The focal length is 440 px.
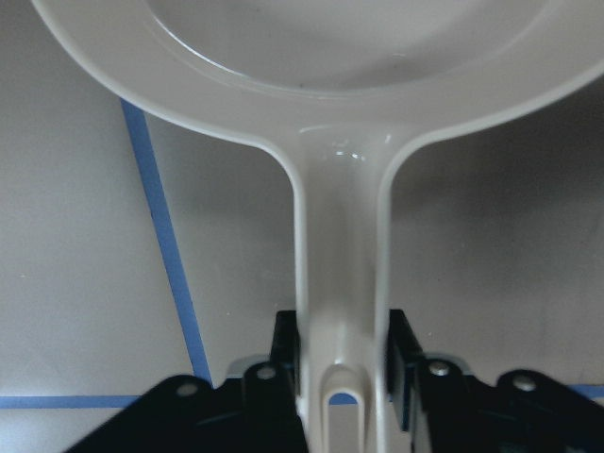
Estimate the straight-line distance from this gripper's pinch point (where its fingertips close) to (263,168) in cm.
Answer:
8.8

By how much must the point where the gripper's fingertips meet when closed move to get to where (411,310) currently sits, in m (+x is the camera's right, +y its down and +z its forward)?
(0.042, 0.006, 0.070)

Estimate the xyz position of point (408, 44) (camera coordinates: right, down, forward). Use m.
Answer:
(0.040, -0.073, 0.179)

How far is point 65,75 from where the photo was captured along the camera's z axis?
201 mm

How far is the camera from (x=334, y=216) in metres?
0.156

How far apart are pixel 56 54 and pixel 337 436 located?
0.251 metres

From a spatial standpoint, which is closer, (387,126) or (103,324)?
(387,126)

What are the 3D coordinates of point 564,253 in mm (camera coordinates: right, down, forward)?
(122, 13, 210)

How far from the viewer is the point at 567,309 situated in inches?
8.67

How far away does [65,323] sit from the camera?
0.254m

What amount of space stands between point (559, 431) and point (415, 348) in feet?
0.136

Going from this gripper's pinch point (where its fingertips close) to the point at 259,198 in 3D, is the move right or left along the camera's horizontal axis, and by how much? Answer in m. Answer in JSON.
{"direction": "left", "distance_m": 0.036}

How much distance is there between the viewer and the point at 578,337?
226 mm

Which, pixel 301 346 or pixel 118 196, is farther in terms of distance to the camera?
pixel 118 196

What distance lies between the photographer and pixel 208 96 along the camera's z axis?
0.544 feet

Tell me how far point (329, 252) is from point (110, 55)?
0.099 meters

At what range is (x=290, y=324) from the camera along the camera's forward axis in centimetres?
14.3

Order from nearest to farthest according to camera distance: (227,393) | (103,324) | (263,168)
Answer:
1. (227,393)
2. (263,168)
3. (103,324)

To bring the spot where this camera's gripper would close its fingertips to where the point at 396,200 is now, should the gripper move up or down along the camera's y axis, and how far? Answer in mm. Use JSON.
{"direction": "up", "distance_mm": 50}

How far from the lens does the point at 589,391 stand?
23.6 cm

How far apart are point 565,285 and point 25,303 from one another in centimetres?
29.0

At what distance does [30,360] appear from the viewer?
0.267 meters

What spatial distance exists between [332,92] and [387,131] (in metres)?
0.049

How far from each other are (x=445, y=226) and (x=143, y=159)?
0.149m

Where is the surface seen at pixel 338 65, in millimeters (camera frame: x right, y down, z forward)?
(12, -67, 184)

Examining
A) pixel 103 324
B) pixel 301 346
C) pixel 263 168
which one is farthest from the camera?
pixel 103 324

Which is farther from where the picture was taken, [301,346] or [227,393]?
[301,346]
